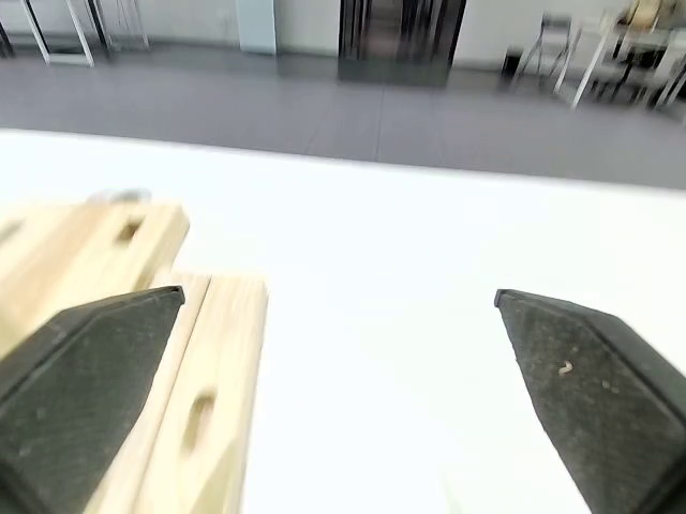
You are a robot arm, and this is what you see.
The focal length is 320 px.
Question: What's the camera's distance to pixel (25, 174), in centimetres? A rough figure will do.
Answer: 34 centimetres.

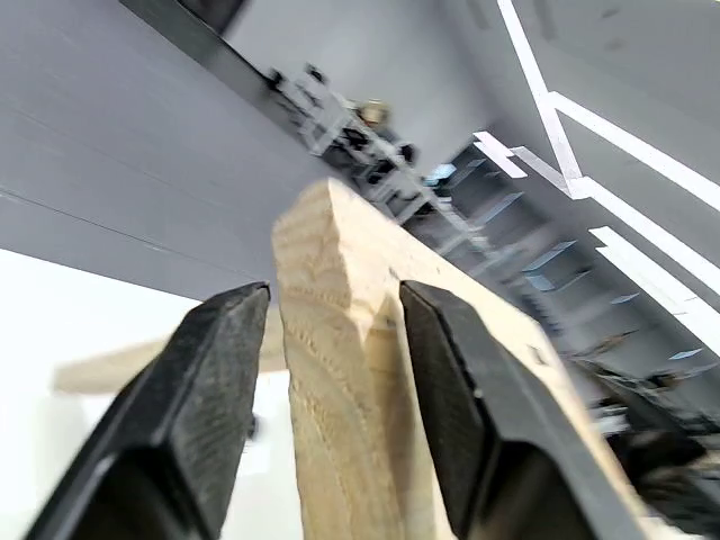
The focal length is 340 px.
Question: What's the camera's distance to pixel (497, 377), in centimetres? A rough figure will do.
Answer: 6 centimetres.

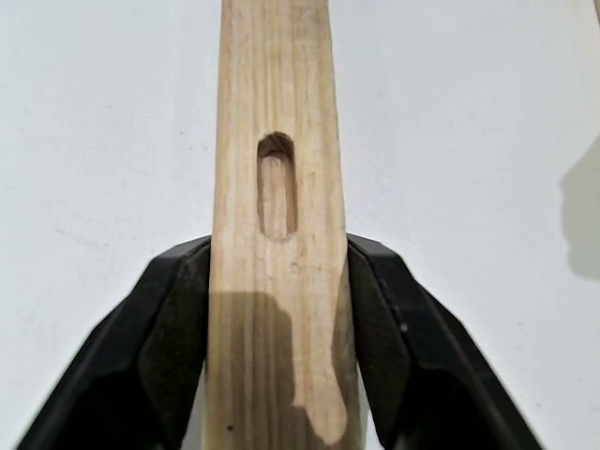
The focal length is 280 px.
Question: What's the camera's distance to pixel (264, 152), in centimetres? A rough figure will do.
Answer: 9 centimetres.

